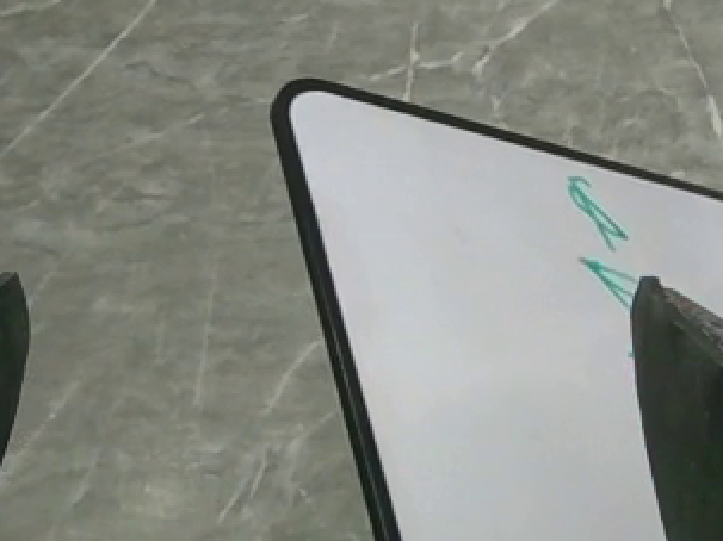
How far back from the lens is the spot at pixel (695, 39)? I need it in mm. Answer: 644 mm
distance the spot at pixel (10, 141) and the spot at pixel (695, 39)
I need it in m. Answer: 0.427 m
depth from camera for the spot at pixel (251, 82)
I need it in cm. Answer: 62.6 cm
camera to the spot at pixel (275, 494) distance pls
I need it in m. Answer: 0.480 m
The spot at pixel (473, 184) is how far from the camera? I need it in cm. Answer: 38.8 cm
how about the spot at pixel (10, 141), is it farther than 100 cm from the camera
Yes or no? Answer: no
